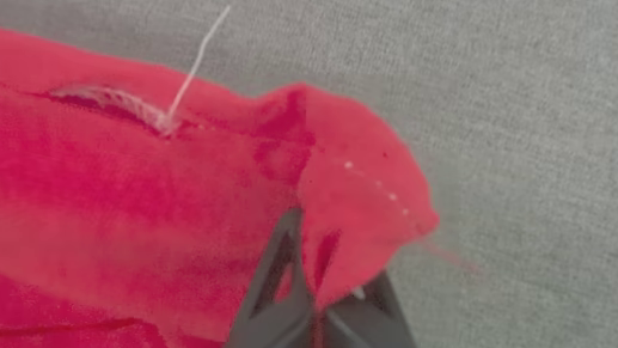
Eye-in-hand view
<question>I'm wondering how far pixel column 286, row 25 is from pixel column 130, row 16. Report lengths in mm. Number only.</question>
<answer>55</answer>
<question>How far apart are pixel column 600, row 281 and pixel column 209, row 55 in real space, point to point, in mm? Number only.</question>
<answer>146</answer>
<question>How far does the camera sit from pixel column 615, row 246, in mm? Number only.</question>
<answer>191</answer>
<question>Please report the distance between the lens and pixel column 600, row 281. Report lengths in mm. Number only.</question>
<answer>189</answer>
